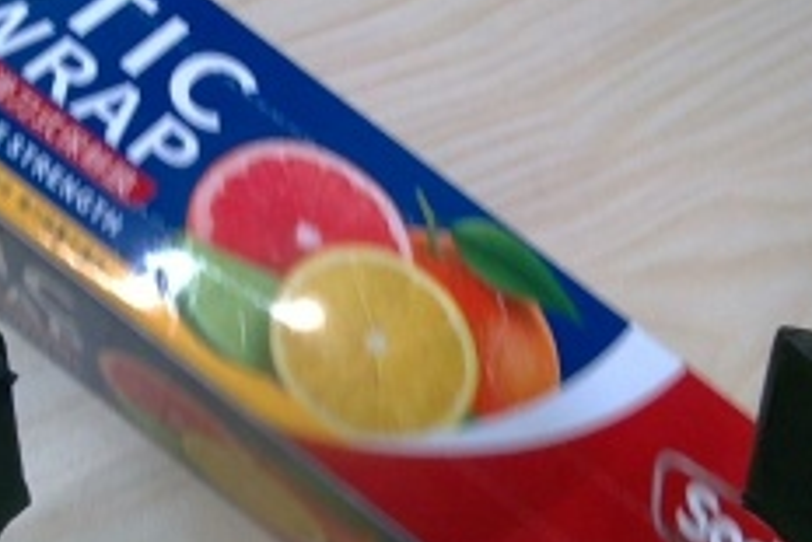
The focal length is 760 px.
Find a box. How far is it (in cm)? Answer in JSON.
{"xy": [386, 379], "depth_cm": 10.8}
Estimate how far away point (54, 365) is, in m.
0.15
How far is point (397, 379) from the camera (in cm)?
10.8
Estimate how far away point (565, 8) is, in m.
0.22
